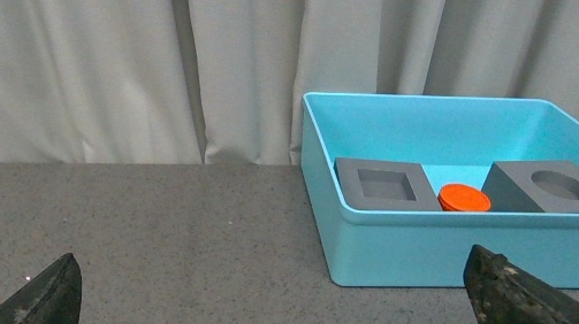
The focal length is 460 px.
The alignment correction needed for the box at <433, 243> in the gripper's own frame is 17.5 cm to the right and 18.3 cm down.
